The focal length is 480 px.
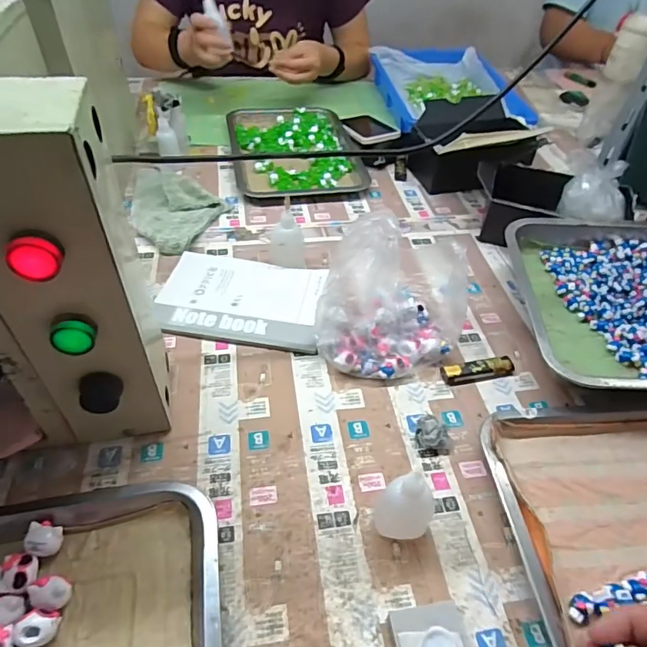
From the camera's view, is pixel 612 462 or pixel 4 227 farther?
pixel 612 462

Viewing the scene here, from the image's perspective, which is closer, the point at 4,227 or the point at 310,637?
the point at 4,227

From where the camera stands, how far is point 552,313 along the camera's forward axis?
55.0 cm

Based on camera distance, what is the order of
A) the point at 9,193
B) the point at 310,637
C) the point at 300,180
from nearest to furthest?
1. the point at 9,193
2. the point at 310,637
3. the point at 300,180

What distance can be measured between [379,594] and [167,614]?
15.3cm

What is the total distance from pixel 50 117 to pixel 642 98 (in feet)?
2.15

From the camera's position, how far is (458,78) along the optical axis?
3.454 feet

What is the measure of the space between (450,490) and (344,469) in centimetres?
9.5

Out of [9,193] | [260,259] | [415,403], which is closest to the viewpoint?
[9,193]

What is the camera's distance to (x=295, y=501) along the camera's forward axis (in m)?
0.40

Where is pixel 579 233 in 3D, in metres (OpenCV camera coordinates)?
(0.335, -0.117, 0.620)

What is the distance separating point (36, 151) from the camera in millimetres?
253

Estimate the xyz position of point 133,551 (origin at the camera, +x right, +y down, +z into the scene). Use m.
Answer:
(-0.144, 0.173, 0.358)

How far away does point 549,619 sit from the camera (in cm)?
32.7

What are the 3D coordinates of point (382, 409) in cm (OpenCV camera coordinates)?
(5.9, 8.6, 47.0)

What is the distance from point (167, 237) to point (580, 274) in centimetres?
51.9

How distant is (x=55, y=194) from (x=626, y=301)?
566 millimetres

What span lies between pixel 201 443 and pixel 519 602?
11.43 inches

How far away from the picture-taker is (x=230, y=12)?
96.7 cm

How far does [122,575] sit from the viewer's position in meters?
0.35

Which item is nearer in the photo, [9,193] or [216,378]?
[9,193]

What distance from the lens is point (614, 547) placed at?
38.3 centimetres

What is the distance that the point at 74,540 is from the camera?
0.36 meters
